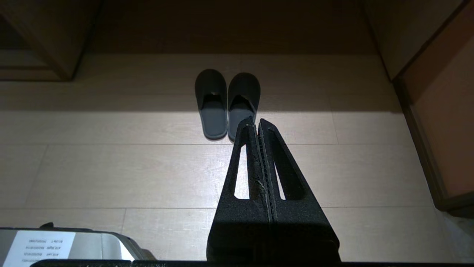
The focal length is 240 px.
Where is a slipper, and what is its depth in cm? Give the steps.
Pixel: (209, 85)
Edge pixels: (198, 104), (226, 103)
Apparent size = sqrt((226 - 198)**2 + (104 - 103)**2) = 28 px
Physical size ~ 9.7 cm
Distance from the camera = focal length * physical size / apparent size = 240 * 9.7 / 28 = 83.1 cm
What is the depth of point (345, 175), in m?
0.72
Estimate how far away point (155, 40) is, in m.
0.96
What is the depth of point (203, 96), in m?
0.80
